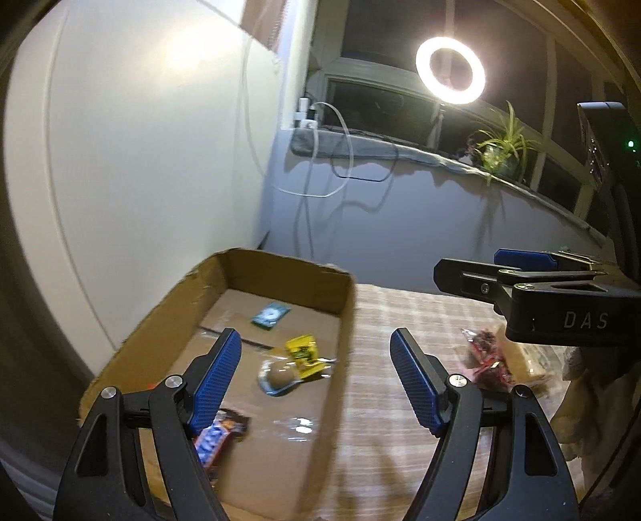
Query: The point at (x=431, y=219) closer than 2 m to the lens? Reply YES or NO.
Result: YES
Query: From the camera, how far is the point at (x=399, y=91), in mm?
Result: 987 mm
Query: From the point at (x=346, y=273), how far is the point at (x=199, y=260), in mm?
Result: 213 mm
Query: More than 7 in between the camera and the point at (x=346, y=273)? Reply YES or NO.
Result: YES
